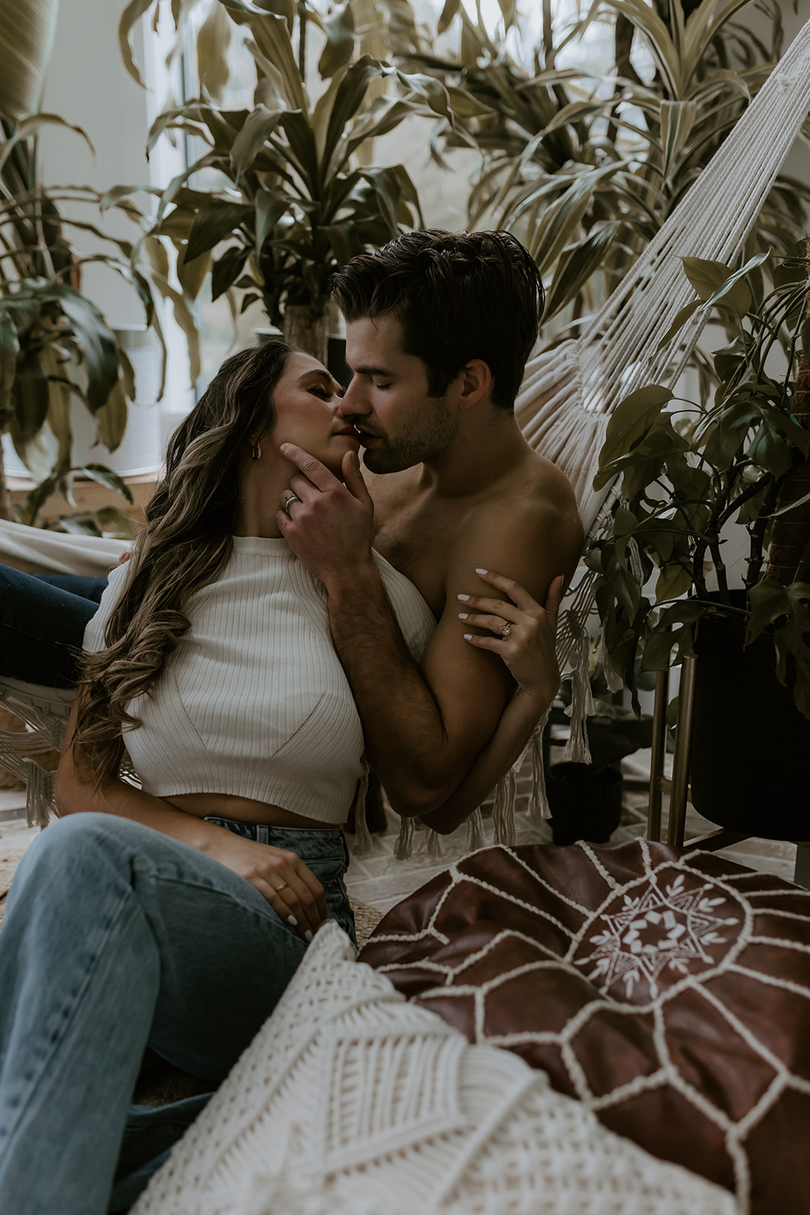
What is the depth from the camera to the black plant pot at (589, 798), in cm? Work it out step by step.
Edges: (568, 761), (568, 844)
Physical span parallel to the image plane ~ 17.2 cm
Apparent span = 844 - 761 = 83 px
Focal length ~ 1020 px
Depth = focal length * physical span / apparent span = 1020 * 17.2 / 83 = 211.4 cm
